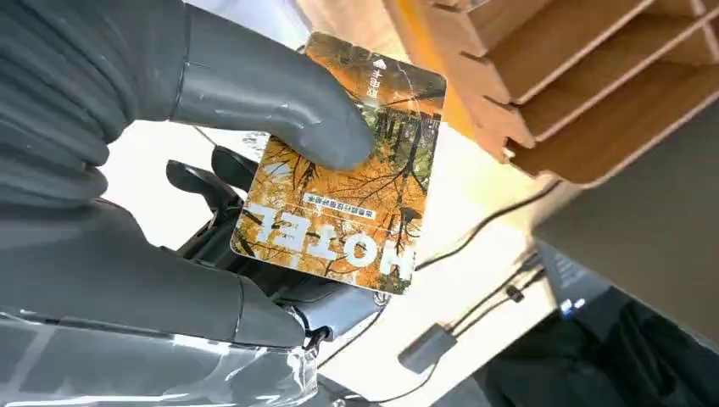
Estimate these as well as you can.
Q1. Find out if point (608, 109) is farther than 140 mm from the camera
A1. Yes

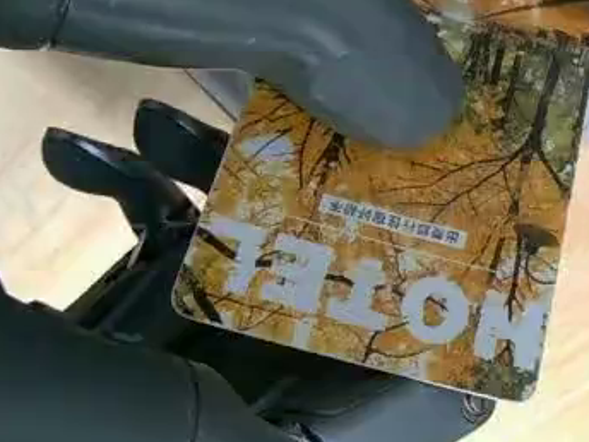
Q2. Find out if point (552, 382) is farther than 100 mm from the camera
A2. Yes

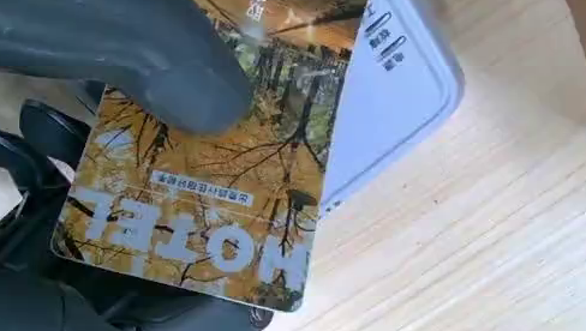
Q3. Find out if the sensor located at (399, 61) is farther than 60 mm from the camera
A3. Yes

